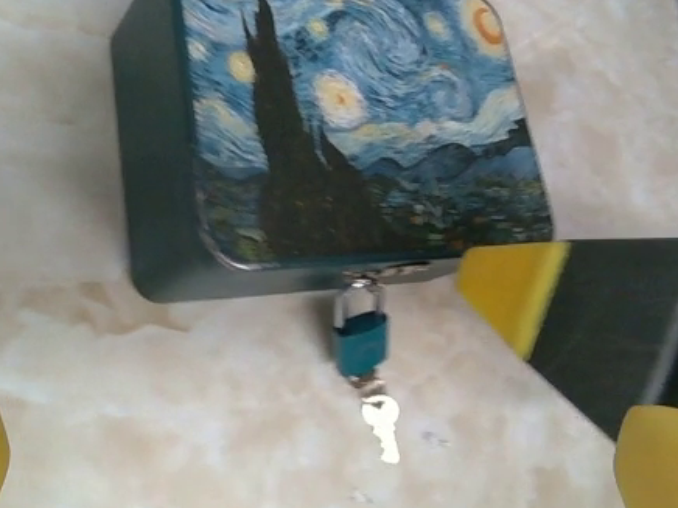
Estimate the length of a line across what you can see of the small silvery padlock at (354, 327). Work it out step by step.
Physical span: about 2.3 cm
Endpoints: (335, 327), (387, 327)
Apparent span = 387 - 335 = 52 px
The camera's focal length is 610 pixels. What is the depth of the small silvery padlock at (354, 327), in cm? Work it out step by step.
Distance = focal length * physical span / apparent span = 610 * 2.3 / 52 = 27.0 cm
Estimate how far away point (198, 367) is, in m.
0.243
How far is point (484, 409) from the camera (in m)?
0.322
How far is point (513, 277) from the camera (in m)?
0.179
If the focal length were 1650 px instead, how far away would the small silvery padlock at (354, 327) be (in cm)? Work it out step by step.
Distance = focal length * physical span / apparent span = 1650 * 2.3 / 52 = 73.0 cm
